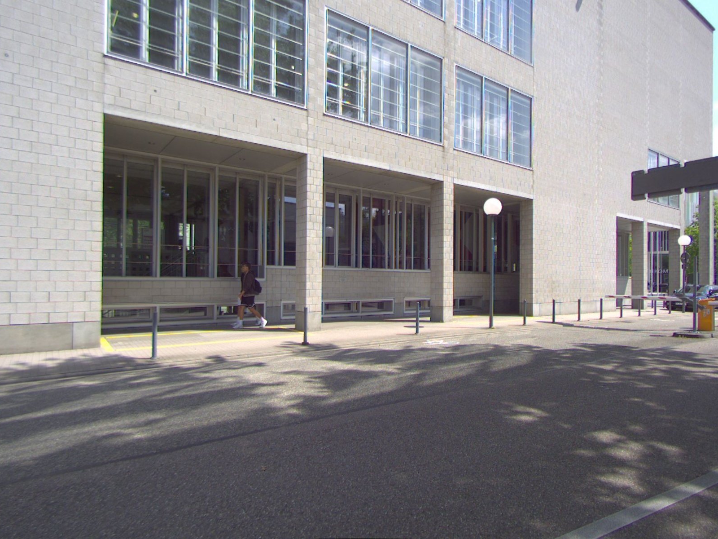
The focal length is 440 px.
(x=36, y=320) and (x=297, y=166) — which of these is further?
(x=297, y=166)

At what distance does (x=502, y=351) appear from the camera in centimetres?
843

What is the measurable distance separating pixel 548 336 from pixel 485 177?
7.80m

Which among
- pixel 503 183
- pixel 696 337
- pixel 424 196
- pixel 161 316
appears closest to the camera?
pixel 696 337

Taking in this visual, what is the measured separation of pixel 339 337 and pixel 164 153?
24.7 feet

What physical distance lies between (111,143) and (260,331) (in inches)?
260

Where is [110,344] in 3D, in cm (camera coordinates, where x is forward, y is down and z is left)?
(877, 143, 491)

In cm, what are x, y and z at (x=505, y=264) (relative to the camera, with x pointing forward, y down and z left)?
(2200, -22, -730)

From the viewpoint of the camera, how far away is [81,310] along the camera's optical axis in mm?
9111

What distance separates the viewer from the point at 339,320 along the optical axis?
44.1 ft

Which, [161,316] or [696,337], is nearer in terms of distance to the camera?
[696,337]

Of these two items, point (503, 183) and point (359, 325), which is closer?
point (359, 325)

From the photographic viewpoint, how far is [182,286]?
12.8 meters

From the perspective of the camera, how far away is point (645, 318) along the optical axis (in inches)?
649

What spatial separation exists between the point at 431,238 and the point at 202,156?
7958mm

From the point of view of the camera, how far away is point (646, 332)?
11753 mm

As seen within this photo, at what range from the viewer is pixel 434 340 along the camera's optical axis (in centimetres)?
1014

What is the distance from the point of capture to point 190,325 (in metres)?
11.5

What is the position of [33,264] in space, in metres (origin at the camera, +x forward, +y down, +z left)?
(8.67, -0.10, 6.32)

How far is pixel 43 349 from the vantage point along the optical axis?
26.4 feet

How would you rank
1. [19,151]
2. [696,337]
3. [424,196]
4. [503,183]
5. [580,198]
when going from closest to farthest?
[19,151], [696,337], [503,183], [424,196], [580,198]

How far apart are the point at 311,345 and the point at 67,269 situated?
16.8 ft

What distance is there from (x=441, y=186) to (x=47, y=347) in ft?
39.3
